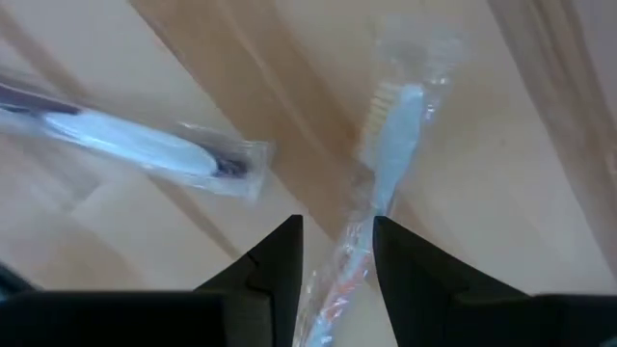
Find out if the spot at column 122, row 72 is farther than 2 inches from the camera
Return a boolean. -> True
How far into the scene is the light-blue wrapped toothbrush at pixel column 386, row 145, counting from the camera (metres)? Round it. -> 0.12 metres
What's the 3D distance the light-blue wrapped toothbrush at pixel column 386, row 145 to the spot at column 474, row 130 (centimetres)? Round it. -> 3 centimetres
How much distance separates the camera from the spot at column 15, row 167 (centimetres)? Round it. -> 13 centimetres
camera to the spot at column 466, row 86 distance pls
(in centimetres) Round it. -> 10 centimetres
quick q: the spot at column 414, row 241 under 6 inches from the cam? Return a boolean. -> True
